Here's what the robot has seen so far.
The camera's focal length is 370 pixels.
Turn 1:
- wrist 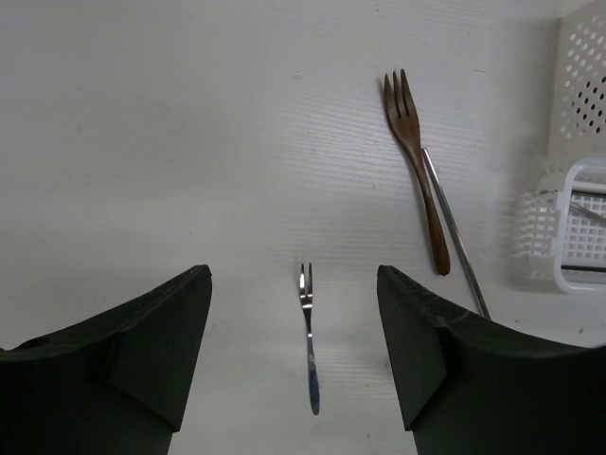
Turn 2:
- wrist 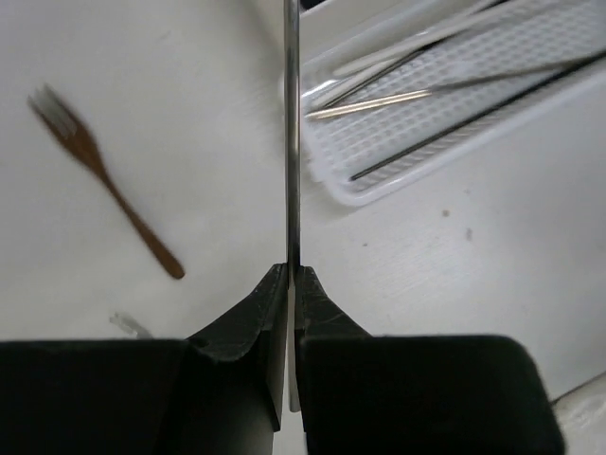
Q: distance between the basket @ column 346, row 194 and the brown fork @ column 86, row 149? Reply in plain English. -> Around 19.5 cm.
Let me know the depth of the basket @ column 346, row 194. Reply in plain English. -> That's 25.3 cm.
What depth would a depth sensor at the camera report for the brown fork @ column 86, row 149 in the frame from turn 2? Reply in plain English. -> Close to 27.3 cm.
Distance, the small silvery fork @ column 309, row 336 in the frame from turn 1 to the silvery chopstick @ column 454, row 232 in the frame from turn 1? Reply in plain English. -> About 14.6 cm apart.
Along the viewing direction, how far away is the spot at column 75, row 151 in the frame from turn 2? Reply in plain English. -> Around 27.3 cm.
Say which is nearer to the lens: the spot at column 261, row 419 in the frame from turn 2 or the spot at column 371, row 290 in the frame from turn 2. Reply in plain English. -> The nearer one is the spot at column 261, row 419 in the frame from turn 2.
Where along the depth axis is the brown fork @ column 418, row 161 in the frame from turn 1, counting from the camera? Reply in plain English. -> I'd say 29.0 cm.
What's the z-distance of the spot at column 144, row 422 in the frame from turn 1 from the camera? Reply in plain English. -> It's 9.0 cm away.
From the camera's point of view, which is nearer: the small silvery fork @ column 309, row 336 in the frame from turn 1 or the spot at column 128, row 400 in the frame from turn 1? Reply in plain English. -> the spot at column 128, row 400 in the frame from turn 1
